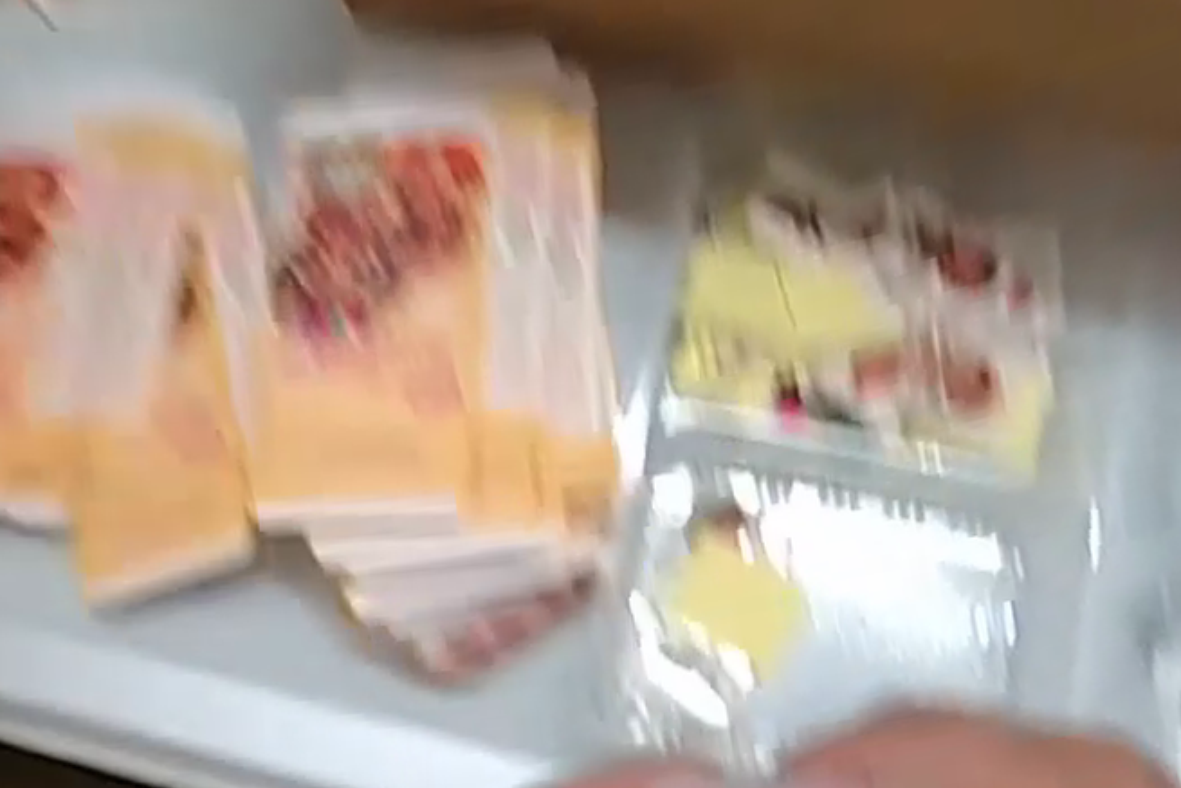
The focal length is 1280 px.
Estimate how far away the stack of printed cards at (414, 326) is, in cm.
38.0
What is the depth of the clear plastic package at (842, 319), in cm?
40.3
